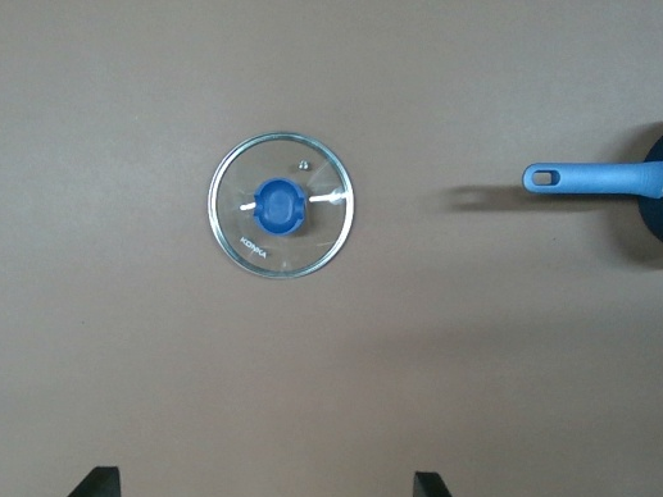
the lid @ (282, 199), width
Answer in cm. Round it.
17

